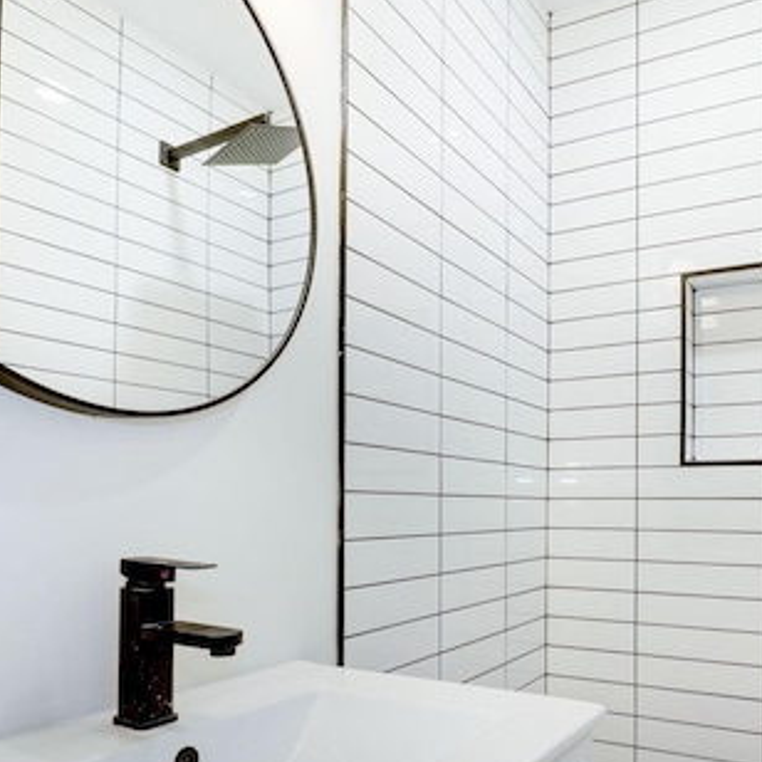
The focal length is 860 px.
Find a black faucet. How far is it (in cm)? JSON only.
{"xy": [157, 642], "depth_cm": 83.5}
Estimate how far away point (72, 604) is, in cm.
85.5
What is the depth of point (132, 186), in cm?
90.2
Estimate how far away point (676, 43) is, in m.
1.71
